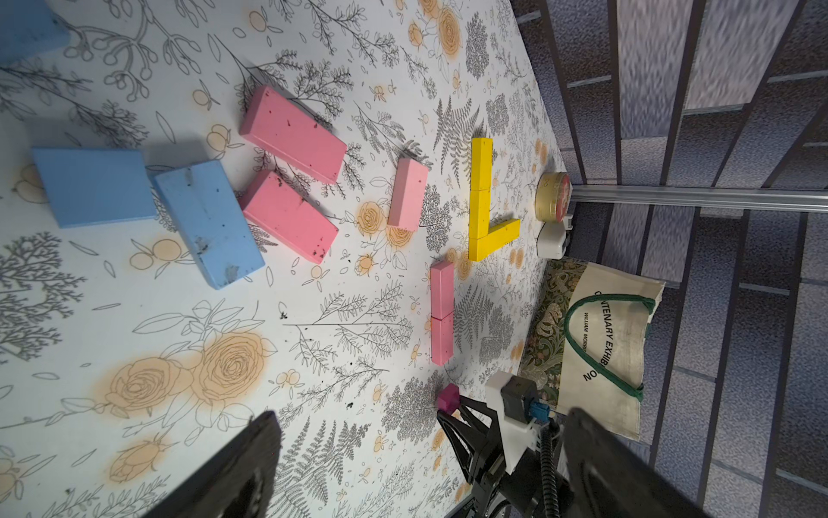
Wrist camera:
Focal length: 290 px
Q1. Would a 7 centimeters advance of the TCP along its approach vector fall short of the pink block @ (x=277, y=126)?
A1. Yes

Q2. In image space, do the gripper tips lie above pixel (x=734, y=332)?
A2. No.

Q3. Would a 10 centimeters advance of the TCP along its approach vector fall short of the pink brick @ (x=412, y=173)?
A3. Yes

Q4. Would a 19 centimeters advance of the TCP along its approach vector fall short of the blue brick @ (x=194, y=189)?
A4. No

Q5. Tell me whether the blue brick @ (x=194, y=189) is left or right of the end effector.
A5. Going by the photo, left.

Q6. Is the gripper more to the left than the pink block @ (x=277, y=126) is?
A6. No

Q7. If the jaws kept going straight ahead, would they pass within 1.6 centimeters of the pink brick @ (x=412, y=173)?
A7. No

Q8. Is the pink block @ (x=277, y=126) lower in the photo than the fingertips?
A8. No.

